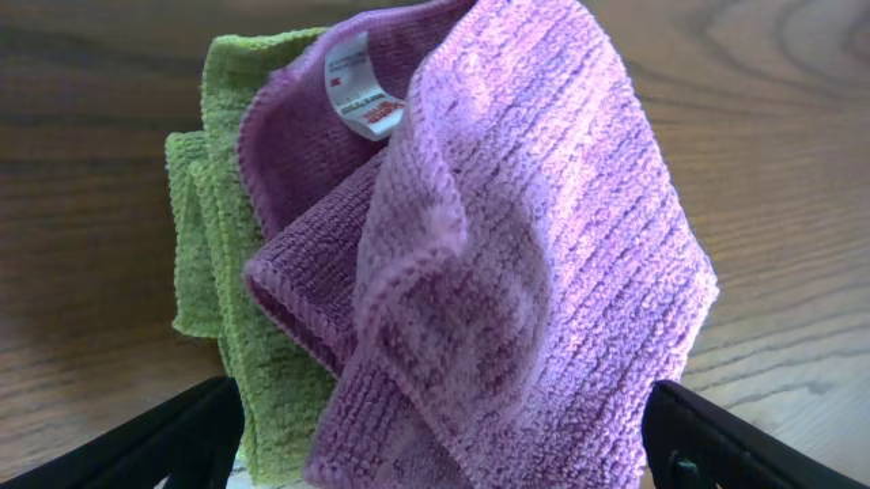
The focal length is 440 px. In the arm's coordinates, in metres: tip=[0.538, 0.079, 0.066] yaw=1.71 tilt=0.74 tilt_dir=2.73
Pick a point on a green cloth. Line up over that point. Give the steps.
Green cloth: pixel (286, 385)
Where the gripper would land: (433, 401)
Error right in the picture ≈ -0.025 m
Error up in the picture ≈ 0.000 m
Picture right, in the arm's axes = (cos(yaw), sin(yaw)) = (cos(1.71), sin(1.71)) = (-0.139, 0.990)
Picture up, in the arm's axes = (-sin(yaw), cos(yaw)) = (-0.990, -0.139)
Move = error right · picture right + error up · picture up = -0.025 · (-0.139, 0.990) + 0.000 · (-0.990, -0.139) = (0.003, -0.025) m
Goal = tip + move = (0.538, 0.079) + (0.003, -0.025) = (0.541, 0.054) m
Length of the move = √(0.003² + (-0.025)²) = 0.025 m
Lined up before the move (within 0.02 m)? 0.025 ≥ 0.02, so no
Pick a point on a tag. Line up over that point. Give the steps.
Tag: pixel (367, 107)
Where the gripper would land: (433, 401)
Error right in the picture ≈ -0.006 m
Error up in the picture ≈ 0.083 m
Picture right, in the arm's axes = (cos(yaw), sin(yaw)) = (cos(1.71), sin(1.71)) = (-0.139, 0.990)
Picture up, in the arm's axes = (-sin(yaw), cos(yaw)) = (-0.990, -0.139)
Move = error right · picture right + error up · picture up = -0.006 · (-0.139, 0.990) + 0.083 · (-0.990, -0.139) = (-0.081, -0.017) m
Goal = tip + move = (0.538, 0.079) + (-0.081, -0.017) = (0.457, 0.062) m
Length of the move = √((-0.081)² + (-0.017)²) = 0.083 m
Lined up before the move (within 0.02 m)? 0.083 ≥ 0.02, so no
